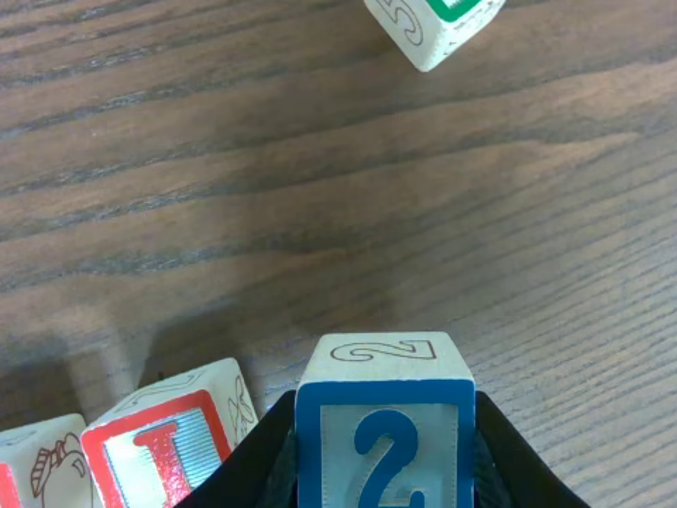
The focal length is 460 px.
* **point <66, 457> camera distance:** 12 centimetres
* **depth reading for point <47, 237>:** 13 centimetres
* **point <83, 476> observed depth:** 13 centimetres
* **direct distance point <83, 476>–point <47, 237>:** 6 centimetres
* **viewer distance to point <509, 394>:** 14 centimetres
